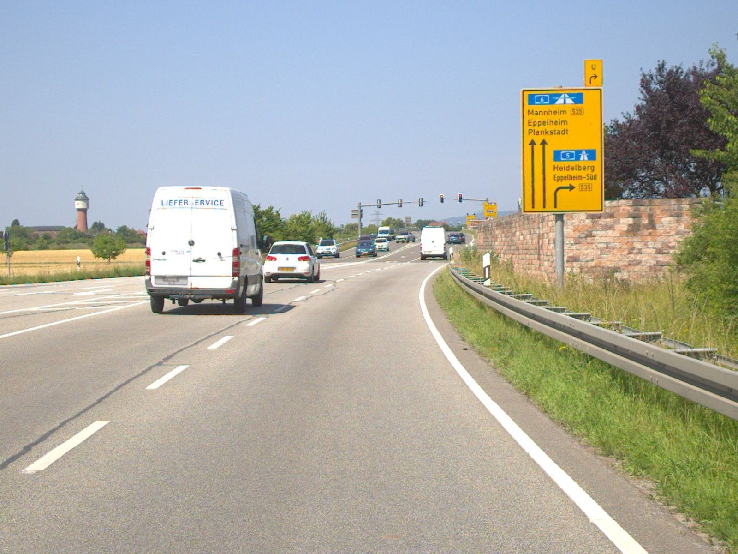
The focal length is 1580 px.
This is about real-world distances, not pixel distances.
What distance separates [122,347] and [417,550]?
14746mm

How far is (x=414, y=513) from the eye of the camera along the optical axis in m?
9.08

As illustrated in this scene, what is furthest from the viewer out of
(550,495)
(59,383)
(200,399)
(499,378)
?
(499,378)

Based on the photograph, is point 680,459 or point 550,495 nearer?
point 550,495

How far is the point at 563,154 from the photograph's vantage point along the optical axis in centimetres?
3701

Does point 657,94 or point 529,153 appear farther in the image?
point 657,94

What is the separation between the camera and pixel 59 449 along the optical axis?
37.8 feet

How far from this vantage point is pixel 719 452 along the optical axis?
10238 millimetres

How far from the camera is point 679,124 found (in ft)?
151

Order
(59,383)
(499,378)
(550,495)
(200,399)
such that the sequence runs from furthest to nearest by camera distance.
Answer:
(499,378)
(59,383)
(200,399)
(550,495)

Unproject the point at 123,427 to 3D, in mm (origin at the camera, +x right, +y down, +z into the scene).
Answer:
(-2010, 1229, 12941)

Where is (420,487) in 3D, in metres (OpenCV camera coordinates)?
(0.33, 1.33, 10.10)

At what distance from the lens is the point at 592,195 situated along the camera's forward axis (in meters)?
37.0

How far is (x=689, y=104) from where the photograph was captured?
46.6 metres

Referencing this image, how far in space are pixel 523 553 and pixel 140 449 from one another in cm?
461

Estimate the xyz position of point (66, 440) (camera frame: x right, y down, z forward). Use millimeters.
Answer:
(-2333, 1248, 12151)

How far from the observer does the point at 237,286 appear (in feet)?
103

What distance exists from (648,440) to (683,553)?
401 centimetres

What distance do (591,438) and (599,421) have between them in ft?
2.27

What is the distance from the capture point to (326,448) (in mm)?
11830

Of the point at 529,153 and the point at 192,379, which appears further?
the point at 529,153

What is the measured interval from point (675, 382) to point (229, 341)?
12.8m

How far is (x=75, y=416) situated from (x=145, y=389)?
8.60 ft
